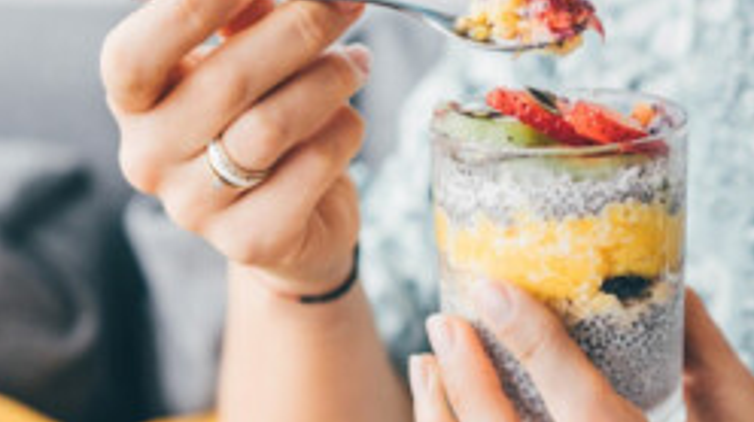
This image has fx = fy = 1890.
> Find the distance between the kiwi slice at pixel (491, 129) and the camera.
54.4 cm
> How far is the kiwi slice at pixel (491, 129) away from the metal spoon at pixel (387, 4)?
5.4 cm
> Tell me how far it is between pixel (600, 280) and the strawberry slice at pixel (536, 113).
5.2 cm
